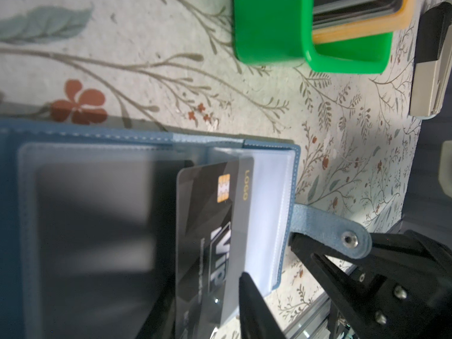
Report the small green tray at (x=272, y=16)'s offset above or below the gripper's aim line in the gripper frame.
Up: 10.2 centimetres.

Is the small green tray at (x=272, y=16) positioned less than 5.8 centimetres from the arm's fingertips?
Nope.

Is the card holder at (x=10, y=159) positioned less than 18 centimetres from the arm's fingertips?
Yep.

